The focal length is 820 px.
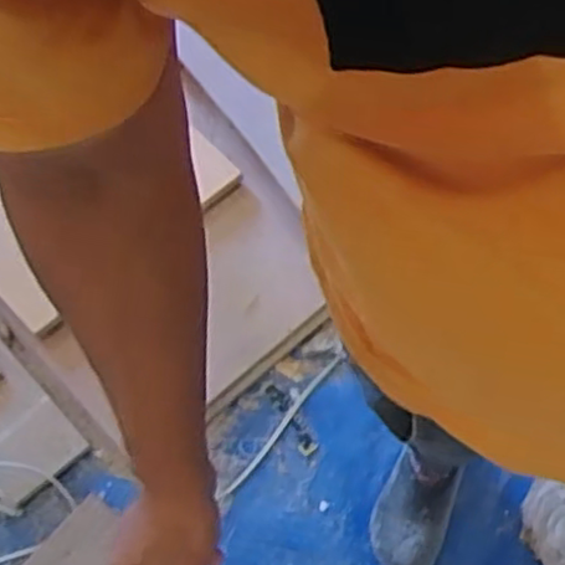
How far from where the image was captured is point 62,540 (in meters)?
0.731

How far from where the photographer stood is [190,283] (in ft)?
1.645

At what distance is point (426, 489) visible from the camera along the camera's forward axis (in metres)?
1.232

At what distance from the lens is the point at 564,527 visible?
1230 mm

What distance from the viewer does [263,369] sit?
4.706ft

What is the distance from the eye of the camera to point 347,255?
16.25 inches

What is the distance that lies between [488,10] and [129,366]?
1.154 ft

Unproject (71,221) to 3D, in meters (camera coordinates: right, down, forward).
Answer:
(-0.100, -0.027, 0.419)

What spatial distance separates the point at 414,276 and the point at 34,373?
1.246 meters

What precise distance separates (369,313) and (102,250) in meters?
0.143

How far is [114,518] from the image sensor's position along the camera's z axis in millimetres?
734

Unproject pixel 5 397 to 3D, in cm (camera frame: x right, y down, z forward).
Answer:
(-47.2, 20.7, 146.7)

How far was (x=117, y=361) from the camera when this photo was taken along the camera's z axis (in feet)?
1.623

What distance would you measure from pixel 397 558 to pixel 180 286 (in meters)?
0.881

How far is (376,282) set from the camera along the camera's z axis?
401mm

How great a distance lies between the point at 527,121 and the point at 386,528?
44.35 inches

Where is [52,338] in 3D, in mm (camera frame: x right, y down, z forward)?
(-388, 103, 1460)

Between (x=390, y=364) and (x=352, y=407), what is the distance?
0.901 m
